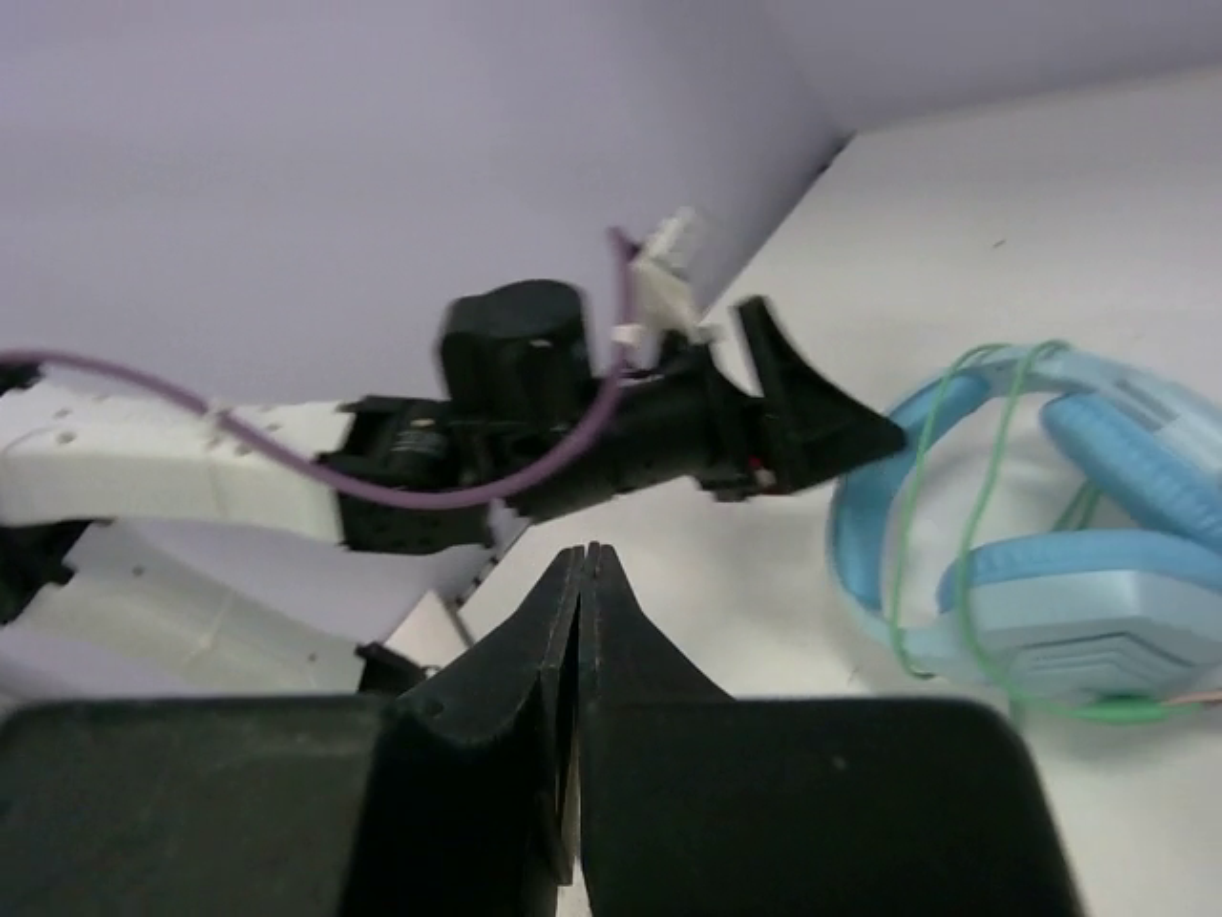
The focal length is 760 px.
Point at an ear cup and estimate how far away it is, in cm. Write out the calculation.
Pixel: (1159, 488)
Opposite edges: (1116, 501), (1159, 443)
Span in the image = √((1159 - 1116)² + (501 - 443)²) = 72 px
Physical span ≈ 2.9 cm
Depth = focal length × physical span / span in the image = 760 × 2.9 / 72 = 30.6 cm
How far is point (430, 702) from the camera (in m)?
0.073
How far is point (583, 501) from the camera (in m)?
0.383
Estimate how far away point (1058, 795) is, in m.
0.330
